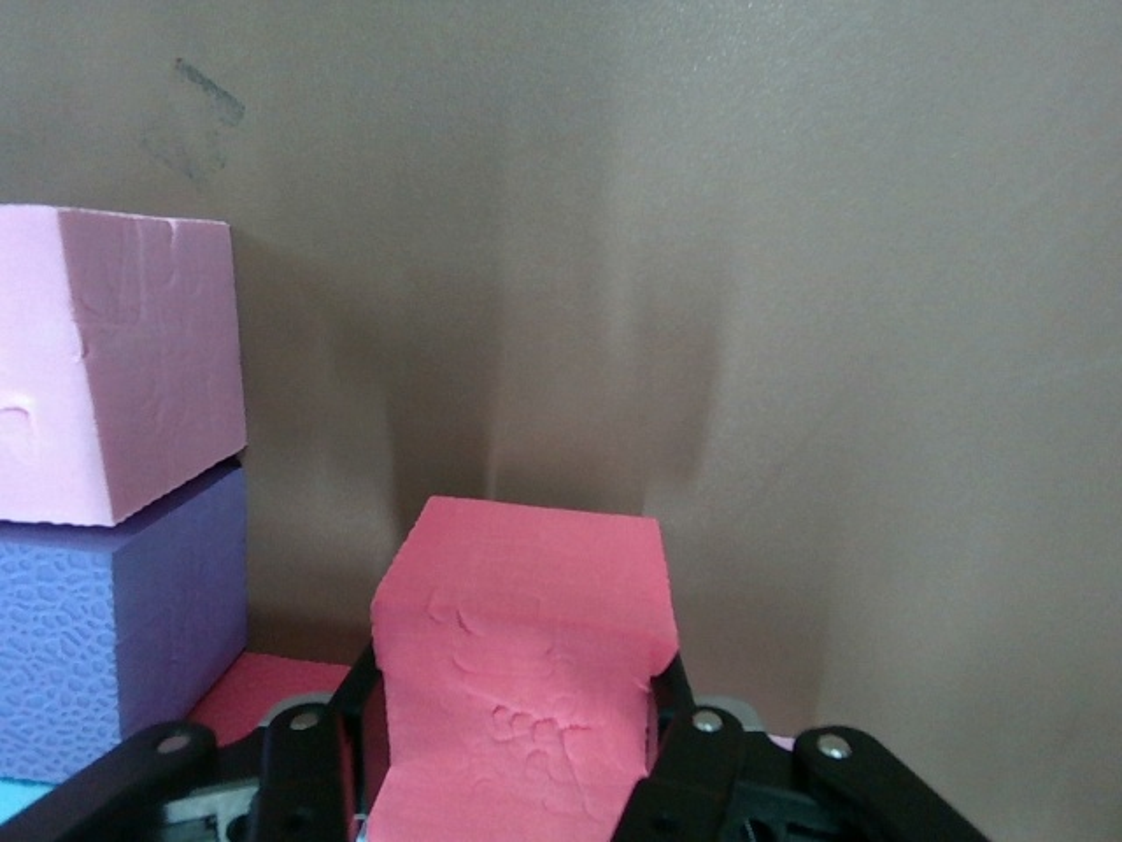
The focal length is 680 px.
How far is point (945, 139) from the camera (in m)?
0.168
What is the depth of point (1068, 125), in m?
0.167
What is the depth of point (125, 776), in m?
0.099
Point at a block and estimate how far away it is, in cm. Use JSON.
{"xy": [123, 402], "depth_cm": 14.1}
